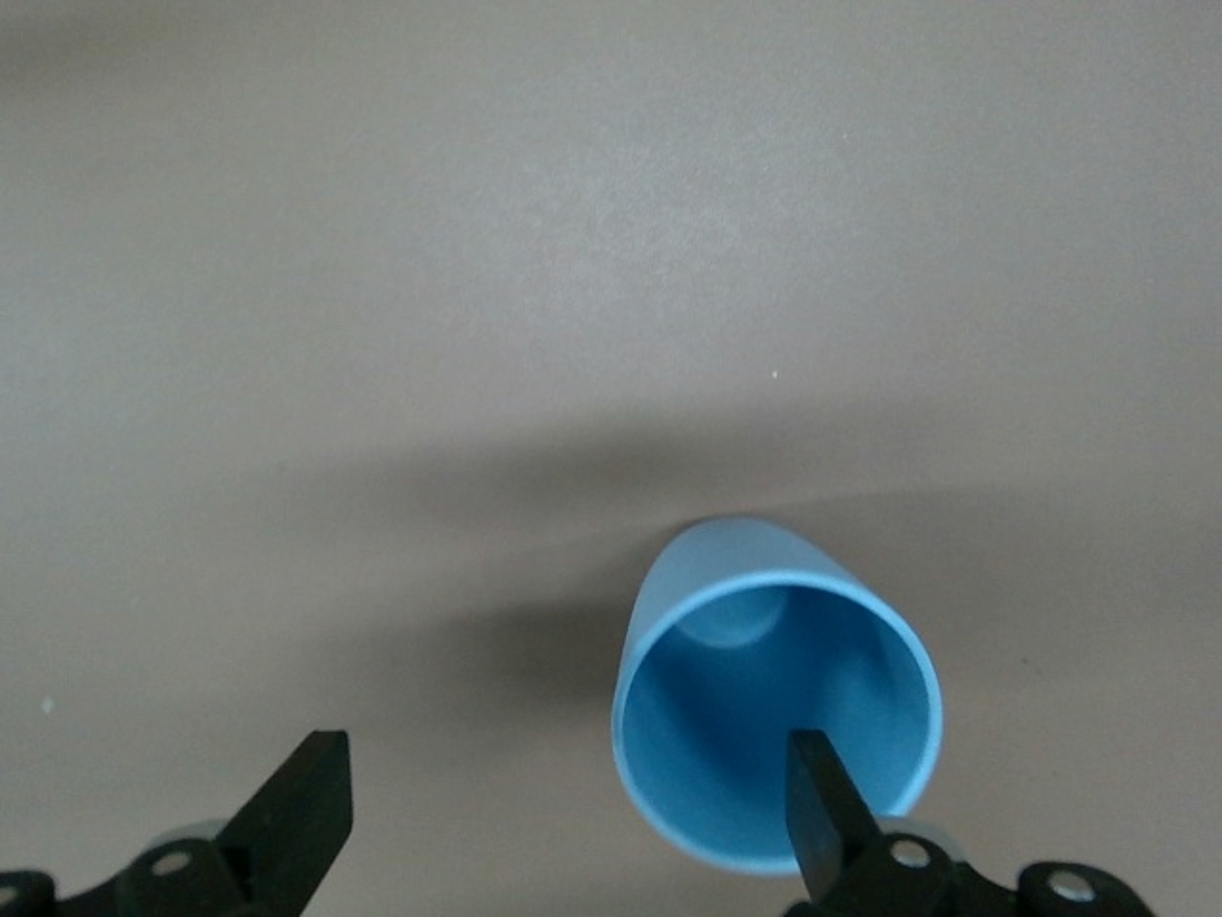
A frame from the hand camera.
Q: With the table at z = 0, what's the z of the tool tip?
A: 11.2 cm
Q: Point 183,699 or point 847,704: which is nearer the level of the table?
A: point 183,699
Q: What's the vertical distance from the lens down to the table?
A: 25.9 cm
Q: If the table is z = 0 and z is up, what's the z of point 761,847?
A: 8.1 cm
